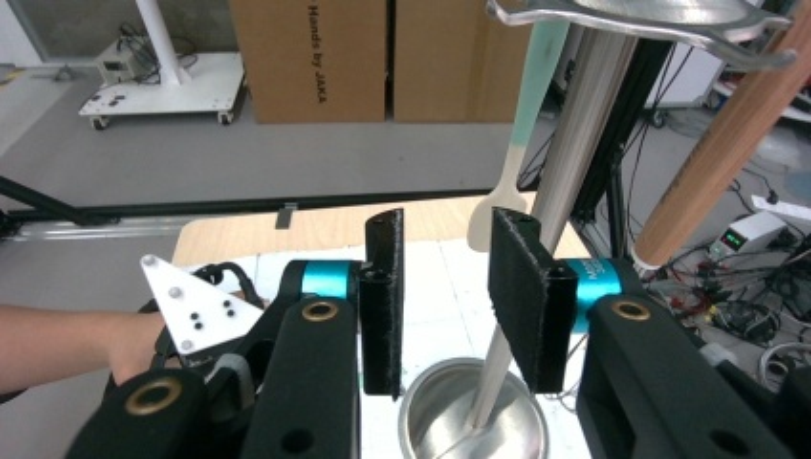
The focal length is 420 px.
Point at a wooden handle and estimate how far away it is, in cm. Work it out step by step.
Position in the image: (727, 144)
Opposite edges: (714, 122), (754, 150)
Span in the image = √((754 − 714)² + (150 − 122)²) = 49 px
Actual span ≈ 1.8 cm
Distance = focal length × actual span / span in the image = 420 × 1.8 / 49 = 15.4 cm
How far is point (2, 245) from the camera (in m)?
1.368
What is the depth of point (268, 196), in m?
1.600
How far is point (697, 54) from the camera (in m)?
1.966
